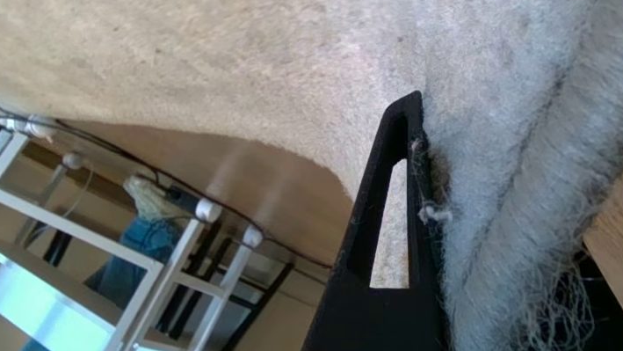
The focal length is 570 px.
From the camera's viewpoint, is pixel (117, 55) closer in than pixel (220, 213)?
Yes
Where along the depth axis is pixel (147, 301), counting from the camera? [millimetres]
1158mm
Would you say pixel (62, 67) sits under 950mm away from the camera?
Yes
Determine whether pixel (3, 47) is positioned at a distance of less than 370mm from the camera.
No
